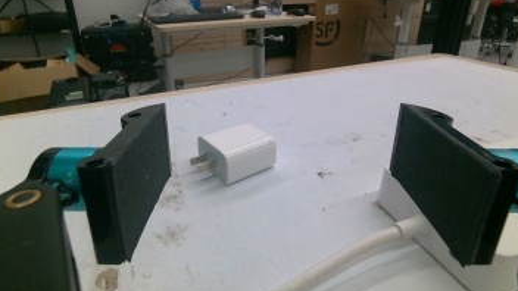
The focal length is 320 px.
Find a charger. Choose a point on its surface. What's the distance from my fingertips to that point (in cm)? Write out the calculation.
Where the fingertips would meet: pixel (280, 141), depth ≈ 11.4 cm
Charger: pixel (236, 149), depth ≈ 24.6 cm
Forward = object depth - fingertip depth = 24.6 - 11.4 = 13.2 cm
Right of the fingertips ≈ -2.3 cm
Down from the fingertips ≈ 1.4 cm
Straight-line distance = √(forward² + right² + down²) = √(13.2² + (-2.3)² + 1.4²) = 13.5 cm
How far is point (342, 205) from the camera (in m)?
0.228
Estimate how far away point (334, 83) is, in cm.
48.6
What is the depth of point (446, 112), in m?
0.380
